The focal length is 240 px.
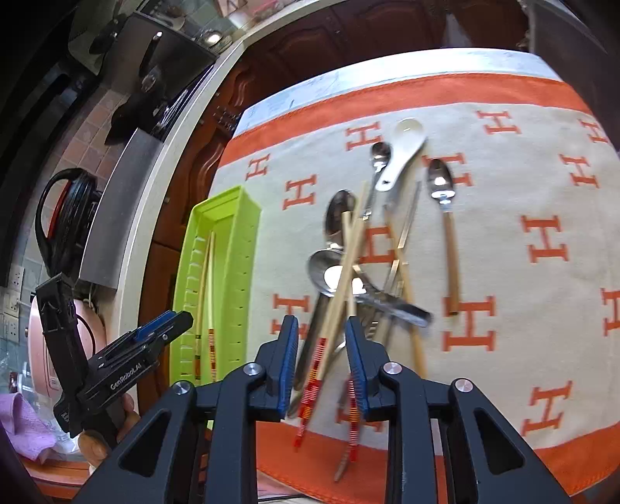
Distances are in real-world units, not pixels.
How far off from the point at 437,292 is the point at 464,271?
30 mm

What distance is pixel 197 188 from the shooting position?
19.26 inches

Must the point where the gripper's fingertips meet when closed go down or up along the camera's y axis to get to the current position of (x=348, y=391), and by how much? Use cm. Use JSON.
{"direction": "down", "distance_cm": 7.7}

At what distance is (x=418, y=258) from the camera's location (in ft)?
0.652

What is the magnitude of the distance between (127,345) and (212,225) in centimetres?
23.2

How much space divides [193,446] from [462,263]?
214mm

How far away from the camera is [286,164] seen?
0.315m

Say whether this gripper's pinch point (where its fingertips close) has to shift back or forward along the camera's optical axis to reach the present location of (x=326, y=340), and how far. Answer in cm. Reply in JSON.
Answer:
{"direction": "forward", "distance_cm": 7.6}

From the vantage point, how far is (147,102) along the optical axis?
1.452 feet

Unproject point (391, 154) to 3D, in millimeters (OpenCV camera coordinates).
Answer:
(76, -121, 228)

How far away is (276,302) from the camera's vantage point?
0.850ft

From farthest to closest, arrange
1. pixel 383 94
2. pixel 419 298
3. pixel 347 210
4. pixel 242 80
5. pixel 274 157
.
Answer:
pixel 242 80, pixel 274 157, pixel 383 94, pixel 347 210, pixel 419 298

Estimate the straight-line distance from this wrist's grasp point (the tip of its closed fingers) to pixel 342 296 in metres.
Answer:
0.078

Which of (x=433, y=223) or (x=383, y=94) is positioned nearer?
(x=433, y=223)

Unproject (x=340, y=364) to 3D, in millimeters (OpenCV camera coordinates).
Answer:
(18, 90, 207)

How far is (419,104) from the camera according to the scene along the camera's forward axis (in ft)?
0.777

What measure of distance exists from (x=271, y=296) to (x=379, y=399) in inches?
8.27

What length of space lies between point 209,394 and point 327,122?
0.350 m

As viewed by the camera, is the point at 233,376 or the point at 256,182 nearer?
the point at 233,376

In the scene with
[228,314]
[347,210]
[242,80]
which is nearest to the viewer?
[347,210]

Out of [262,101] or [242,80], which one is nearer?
[262,101]

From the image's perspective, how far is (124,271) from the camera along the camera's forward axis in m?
0.324

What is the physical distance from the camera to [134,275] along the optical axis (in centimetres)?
32.8

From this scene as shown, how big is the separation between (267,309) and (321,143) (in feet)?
0.748

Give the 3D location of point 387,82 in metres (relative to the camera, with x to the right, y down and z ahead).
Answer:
(0.103, -0.285, 0.277)

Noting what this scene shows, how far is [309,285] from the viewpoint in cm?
24.5

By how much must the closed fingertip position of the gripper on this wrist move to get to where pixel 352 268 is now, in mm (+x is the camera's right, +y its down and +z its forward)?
(27, -35, 79)
